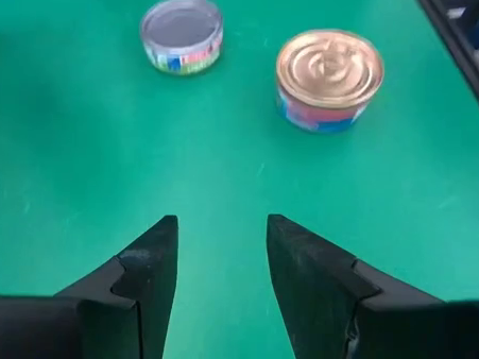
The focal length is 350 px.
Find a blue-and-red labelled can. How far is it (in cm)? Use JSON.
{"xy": [329, 62], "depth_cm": 28.4}
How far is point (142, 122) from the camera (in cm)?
33.1
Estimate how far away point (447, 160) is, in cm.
27.6
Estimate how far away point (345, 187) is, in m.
0.28
